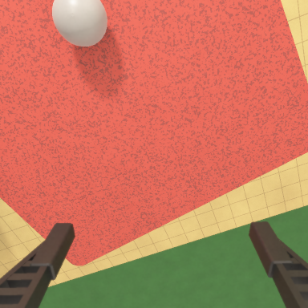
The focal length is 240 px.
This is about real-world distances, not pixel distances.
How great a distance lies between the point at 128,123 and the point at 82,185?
0.089 m

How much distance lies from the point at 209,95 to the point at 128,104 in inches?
3.13

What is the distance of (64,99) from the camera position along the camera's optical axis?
0.229m

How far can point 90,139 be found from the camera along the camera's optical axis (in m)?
0.245

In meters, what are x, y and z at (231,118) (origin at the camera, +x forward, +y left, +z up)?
(0.236, -0.079, 0.036)

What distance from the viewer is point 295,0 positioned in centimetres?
19.5

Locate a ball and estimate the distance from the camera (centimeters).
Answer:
(80, 21), 16.9 centimeters

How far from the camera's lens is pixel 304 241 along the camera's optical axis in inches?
42.84

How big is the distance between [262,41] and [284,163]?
5.14 inches

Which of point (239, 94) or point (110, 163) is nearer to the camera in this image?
point (239, 94)

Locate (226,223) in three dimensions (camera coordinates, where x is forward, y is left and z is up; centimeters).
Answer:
(29.0, -9.1, -8.7)

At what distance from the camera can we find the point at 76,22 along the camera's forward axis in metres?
0.169

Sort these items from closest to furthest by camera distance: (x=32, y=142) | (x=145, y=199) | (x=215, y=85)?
(x=215, y=85) < (x=32, y=142) < (x=145, y=199)

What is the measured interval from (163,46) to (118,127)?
0.088 m

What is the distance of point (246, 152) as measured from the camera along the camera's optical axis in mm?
251

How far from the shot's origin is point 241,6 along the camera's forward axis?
19.7 centimetres

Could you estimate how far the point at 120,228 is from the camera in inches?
11.47

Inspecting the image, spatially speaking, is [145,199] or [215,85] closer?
[215,85]
